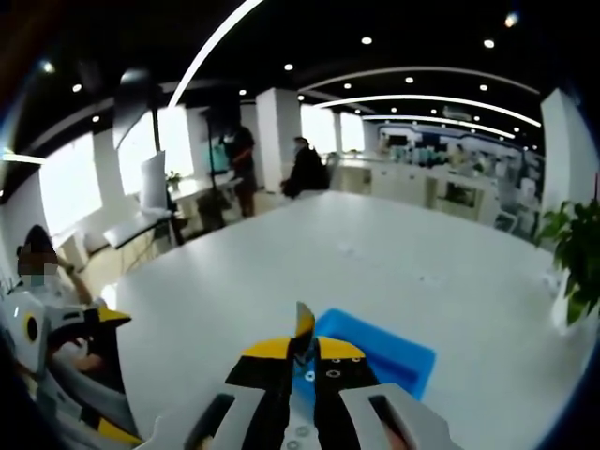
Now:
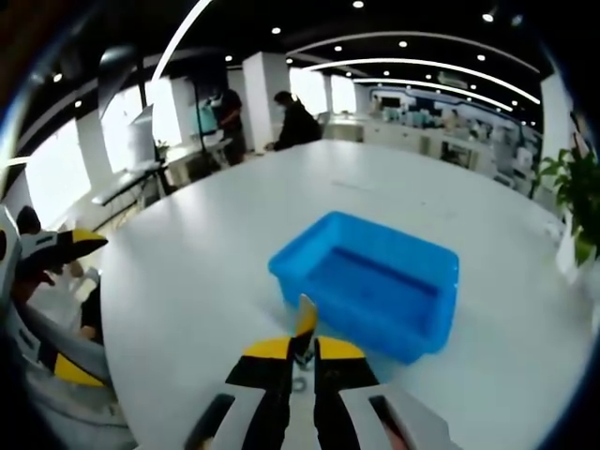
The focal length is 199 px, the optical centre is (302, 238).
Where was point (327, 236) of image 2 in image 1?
[326, 323]
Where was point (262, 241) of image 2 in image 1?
[269, 317]
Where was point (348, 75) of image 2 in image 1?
[357, 112]
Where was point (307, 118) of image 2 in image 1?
[316, 163]
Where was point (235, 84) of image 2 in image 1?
[248, 121]
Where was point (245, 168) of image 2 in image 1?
[254, 222]
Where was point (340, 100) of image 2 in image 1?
[349, 139]
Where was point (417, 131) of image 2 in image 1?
[423, 171]
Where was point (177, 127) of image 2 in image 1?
[190, 157]
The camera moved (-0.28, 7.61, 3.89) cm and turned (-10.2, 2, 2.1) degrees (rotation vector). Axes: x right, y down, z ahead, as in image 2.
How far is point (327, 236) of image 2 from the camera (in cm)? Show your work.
Match in image 1: (326, 323)
Lens distortion: too large to triangulate
Estimated depth ≈ 25.2 cm
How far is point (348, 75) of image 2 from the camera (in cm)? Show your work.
Match in image 1: (357, 112)
Lens distortion: too large to triangulate
Estimated depth ≈ 409.3 cm
